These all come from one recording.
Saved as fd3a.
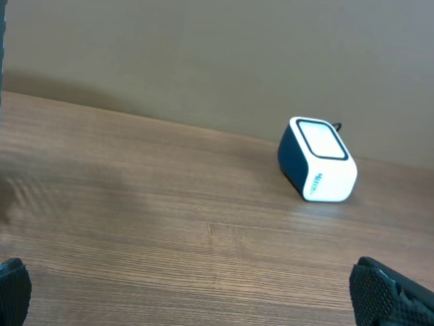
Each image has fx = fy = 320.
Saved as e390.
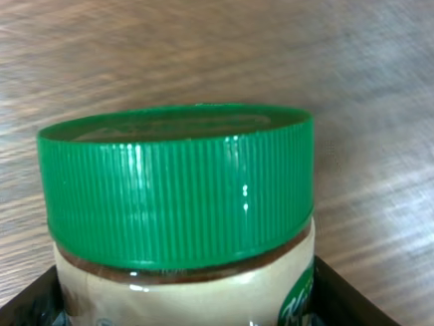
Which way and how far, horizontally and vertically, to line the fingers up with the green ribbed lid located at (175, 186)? left by 0.1 inches / up by 1.6 inches
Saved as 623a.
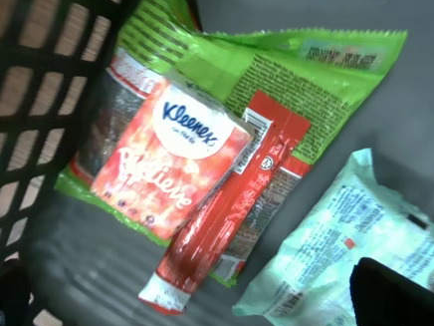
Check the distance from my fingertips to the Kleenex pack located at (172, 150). 2.7 inches
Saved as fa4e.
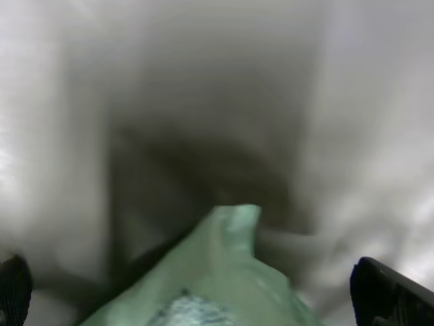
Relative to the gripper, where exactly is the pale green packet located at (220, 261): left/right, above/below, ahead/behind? right by 0.3 inches / up by 0.7 inches / back by 0.5 inches
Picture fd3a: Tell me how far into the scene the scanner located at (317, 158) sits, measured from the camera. 18.4 inches
